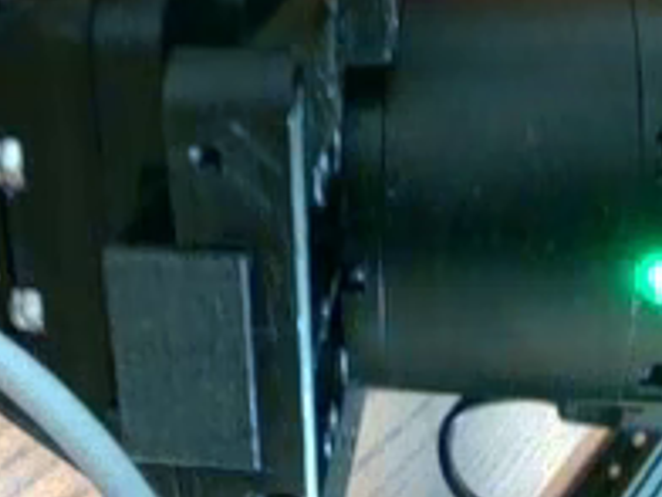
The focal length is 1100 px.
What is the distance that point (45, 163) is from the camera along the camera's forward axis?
11.9 cm

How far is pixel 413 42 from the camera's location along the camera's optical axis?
0.129 m

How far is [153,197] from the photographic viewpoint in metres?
0.115

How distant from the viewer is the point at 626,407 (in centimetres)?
14.2

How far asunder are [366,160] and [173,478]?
4.1 centimetres

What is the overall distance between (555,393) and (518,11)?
46 mm

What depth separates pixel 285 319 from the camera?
11.0cm

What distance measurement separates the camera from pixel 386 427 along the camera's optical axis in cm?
37.8

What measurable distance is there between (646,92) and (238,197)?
49 mm

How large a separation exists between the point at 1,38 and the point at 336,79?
0.123 ft

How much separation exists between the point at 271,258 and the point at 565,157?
0.037 meters

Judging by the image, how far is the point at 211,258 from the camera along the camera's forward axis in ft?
0.355

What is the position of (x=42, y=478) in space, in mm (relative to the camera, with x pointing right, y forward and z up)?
(-67, 252, -53)

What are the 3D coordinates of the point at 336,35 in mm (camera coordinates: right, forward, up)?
(0, 123, 24)

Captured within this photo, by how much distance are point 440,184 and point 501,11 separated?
0.076 feet

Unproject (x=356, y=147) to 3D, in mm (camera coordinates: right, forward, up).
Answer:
(3, 126, 12)

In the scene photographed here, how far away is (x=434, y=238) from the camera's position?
0.418 ft

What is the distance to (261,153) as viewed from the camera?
103 millimetres
